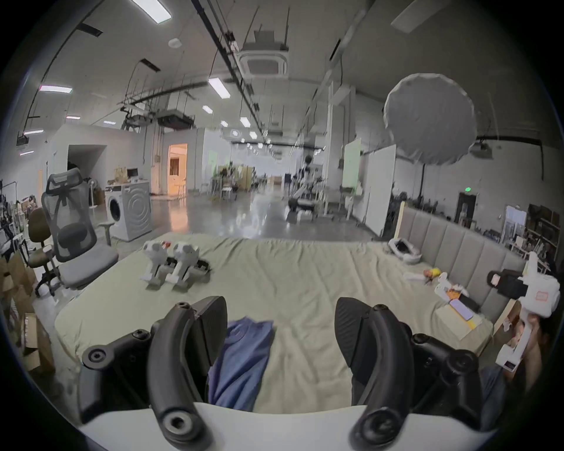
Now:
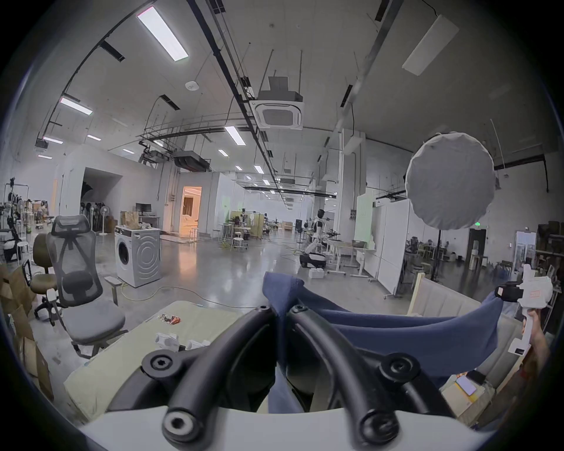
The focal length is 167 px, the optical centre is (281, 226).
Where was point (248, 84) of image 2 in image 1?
[232, 38]
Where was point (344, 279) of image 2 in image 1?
[332, 223]
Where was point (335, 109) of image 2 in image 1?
[324, 62]
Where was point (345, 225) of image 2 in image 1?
[333, 174]
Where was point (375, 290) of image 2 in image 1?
[362, 233]
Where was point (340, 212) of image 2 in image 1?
[329, 161]
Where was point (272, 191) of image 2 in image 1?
[260, 145]
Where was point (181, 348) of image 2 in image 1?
[171, 261]
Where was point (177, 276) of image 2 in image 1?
[168, 227]
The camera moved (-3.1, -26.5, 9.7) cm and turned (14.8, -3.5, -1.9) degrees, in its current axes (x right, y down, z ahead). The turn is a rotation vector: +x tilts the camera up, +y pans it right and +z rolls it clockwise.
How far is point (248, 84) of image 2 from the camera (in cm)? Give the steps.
Same point in image 1: (232, 38)
Lens distortion: too large to triangulate
Estimated depth ≈ 378.8 cm
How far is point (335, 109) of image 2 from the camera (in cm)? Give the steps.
Same point in image 1: (324, 62)
Lens distortion: too large to triangulate
Estimated depth ≈ 467.8 cm
